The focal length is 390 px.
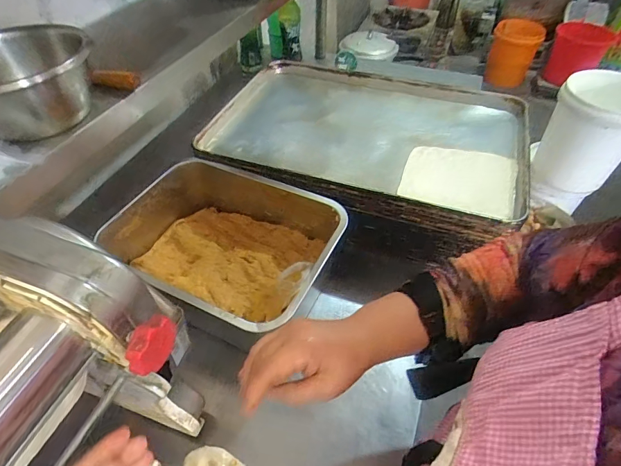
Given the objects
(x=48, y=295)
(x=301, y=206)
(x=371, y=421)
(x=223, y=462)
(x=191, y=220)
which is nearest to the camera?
(x=48, y=295)

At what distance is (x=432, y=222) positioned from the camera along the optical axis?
0.65m

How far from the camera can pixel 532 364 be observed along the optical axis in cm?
27.3

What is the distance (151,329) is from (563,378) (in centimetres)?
28.2

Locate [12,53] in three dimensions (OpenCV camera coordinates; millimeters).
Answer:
(-401, -242, 525)

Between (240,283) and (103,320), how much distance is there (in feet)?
1.22

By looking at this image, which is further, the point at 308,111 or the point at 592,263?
the point at 308,111

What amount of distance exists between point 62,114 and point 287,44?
2.932 ft

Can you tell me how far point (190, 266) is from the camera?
68.7 centimetres

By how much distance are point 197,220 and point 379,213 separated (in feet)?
1.15

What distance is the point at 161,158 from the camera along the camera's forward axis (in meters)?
1.04

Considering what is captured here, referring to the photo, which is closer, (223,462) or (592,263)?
(592,263)

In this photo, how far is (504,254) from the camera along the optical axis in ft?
1.28

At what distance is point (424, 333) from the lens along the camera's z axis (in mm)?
376

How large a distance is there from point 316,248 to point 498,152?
1.330ft

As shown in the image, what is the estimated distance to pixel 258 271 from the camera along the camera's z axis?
0.68 meters

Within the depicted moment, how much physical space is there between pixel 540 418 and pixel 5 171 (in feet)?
1.89

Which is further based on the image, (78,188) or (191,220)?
(78,188)

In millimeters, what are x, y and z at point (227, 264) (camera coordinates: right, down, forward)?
(-145, 55, 681)

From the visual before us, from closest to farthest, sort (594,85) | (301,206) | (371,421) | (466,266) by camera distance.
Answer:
(466,266) < (371,421) < (301,206) < (594,85)

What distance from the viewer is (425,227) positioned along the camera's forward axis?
663mm

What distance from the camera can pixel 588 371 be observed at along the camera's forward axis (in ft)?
0.75

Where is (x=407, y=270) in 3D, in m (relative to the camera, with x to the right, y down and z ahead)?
(0.185, 0.072, 0.740)
